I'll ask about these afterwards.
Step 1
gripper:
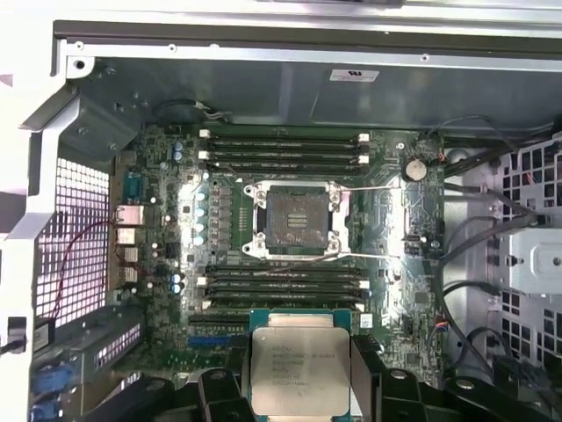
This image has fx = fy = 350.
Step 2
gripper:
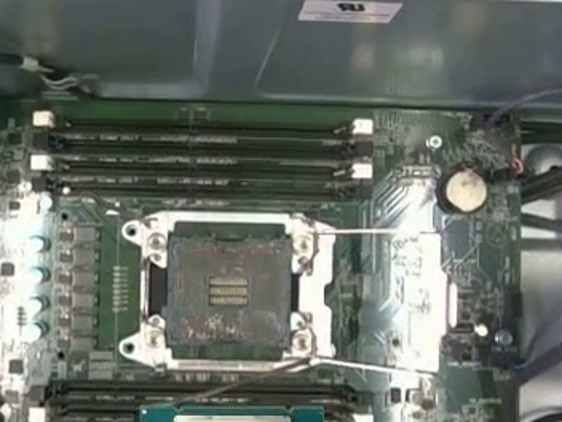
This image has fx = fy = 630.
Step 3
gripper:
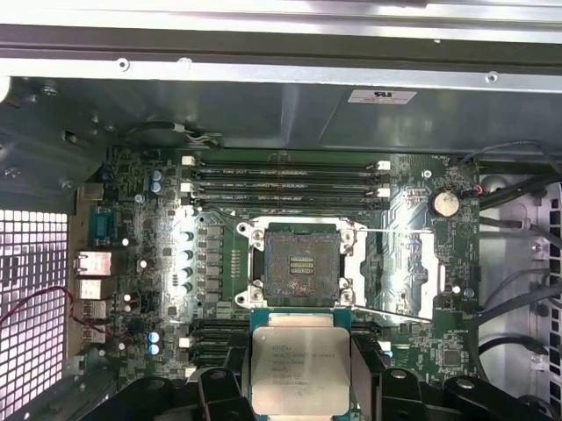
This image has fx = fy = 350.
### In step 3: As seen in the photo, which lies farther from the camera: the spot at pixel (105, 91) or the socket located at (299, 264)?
Farther: the socket located at (299, 264)

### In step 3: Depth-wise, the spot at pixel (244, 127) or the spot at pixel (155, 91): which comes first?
The spot at pixel (155, 91) is the nearer one.

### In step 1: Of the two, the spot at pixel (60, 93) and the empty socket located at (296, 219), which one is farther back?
Looks like the empty socket located at (296, 219).

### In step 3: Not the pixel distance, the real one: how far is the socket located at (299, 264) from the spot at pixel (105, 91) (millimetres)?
Around 177 mm.

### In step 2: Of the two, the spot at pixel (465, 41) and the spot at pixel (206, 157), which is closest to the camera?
the spot at pixel (465, 41)

